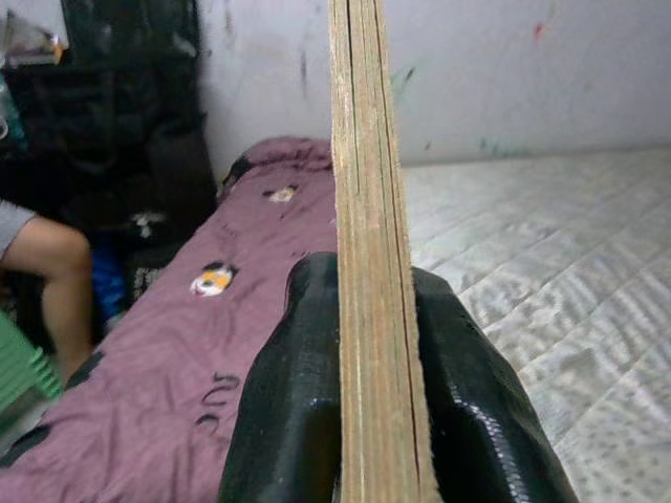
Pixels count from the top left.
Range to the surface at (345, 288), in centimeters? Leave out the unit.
6.7
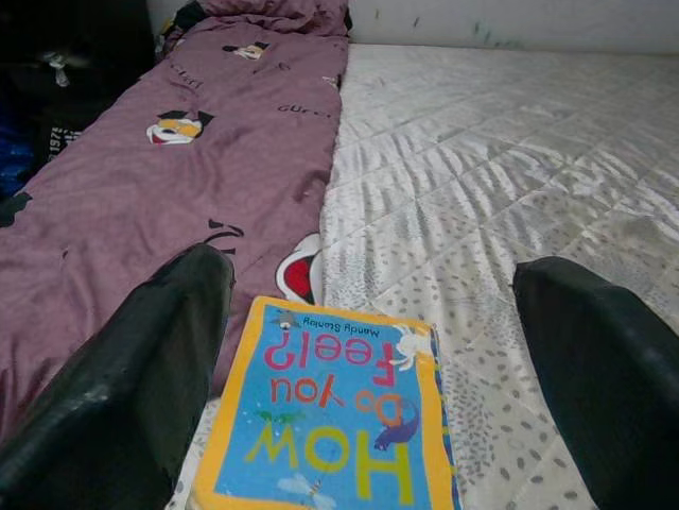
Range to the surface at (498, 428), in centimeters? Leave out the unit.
32.7
